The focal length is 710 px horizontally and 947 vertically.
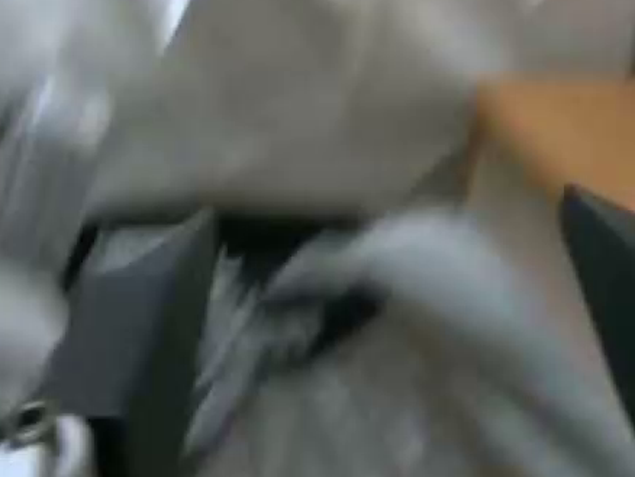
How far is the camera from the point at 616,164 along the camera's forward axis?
50.2cm

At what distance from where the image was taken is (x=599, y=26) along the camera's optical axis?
2.298 feet

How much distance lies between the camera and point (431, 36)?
0.61 m

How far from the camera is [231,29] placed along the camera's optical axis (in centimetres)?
45.7

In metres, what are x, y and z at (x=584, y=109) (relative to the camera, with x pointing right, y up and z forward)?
(0.217, 0.079, 0.562)

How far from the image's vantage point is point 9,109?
1.501 feet

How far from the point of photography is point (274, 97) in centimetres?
51.3

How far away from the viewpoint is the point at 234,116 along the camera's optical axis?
0.52 meters

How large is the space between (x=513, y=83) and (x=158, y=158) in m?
0.29

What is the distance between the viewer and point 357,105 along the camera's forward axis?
606mm

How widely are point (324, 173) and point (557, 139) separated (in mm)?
205

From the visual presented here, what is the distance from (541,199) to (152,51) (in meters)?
0.28

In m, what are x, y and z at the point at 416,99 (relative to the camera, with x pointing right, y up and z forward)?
(0.089, 0.094, 0.629)

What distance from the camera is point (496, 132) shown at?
0.52 meters

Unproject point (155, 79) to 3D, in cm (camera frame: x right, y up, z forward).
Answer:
(-11.0, 8.2, 48.1)
